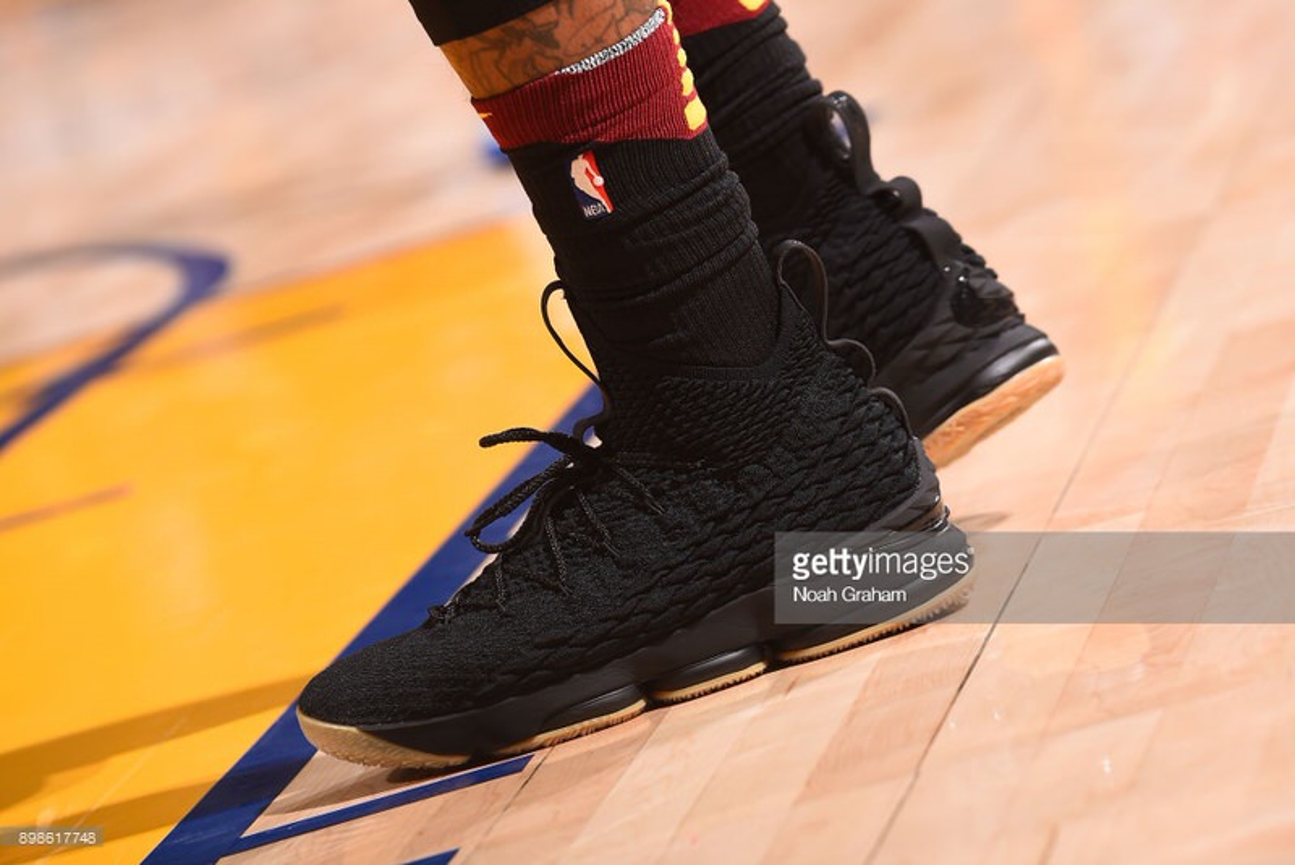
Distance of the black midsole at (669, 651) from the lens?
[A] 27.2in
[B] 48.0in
B
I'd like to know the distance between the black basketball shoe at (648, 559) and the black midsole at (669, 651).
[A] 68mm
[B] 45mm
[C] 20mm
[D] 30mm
B
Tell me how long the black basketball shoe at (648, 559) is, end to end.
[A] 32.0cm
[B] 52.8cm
A
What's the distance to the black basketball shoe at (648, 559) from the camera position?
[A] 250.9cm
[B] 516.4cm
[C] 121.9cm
C
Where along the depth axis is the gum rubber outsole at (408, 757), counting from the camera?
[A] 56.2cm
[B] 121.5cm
B
